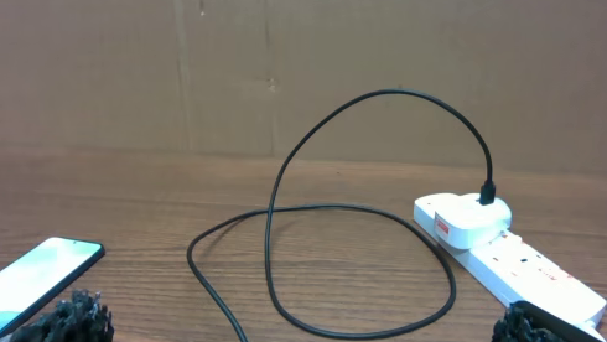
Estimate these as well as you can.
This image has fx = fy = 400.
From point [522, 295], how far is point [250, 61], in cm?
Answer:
About 46.7 centimetres apart.
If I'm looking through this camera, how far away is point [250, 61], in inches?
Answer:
It's roughly 23.9 inches from the lens.
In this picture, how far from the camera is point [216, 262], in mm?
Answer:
413 millimetres.
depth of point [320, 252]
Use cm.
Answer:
Close to 42.2 centimetres.
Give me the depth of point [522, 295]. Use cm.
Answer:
Around 32.1 centimetres.
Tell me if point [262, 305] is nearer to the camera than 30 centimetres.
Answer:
no
